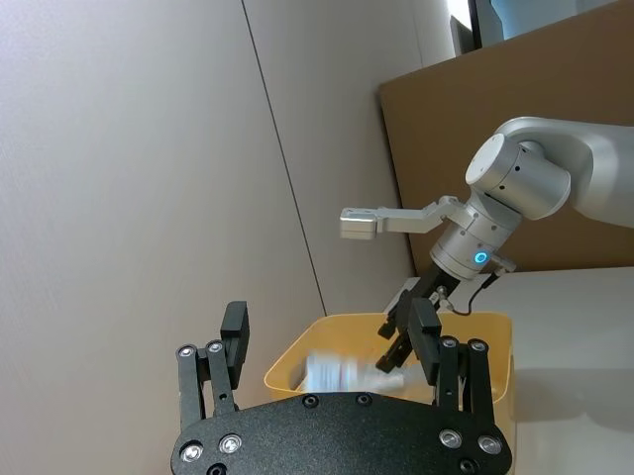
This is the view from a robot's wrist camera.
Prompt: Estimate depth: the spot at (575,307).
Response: Approximately 0.724 meters.

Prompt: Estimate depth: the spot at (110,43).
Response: Approximately 0.404 meters.

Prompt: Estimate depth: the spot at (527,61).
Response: Approximately 0.776 meters.

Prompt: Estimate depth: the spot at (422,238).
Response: Approximately 1.031 meters.

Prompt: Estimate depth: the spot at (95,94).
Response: Approximately 0.386 meters.

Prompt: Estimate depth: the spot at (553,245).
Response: Approximately 0.857 meters.

